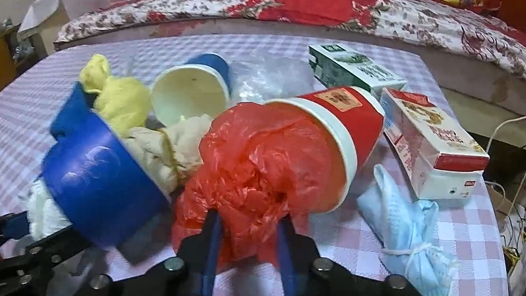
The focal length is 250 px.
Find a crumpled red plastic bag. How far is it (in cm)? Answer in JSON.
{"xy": [255, 164], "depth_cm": 11.0}
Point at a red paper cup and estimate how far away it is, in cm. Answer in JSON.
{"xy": [345, 124], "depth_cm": 12.8}
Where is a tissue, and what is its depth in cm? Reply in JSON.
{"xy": [44, 209], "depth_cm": 11.1}
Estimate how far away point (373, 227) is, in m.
0.13
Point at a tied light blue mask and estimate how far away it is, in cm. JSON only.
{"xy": [410, 229], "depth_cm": 10.1}
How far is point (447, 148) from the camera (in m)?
0.11
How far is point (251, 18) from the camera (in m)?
0.48
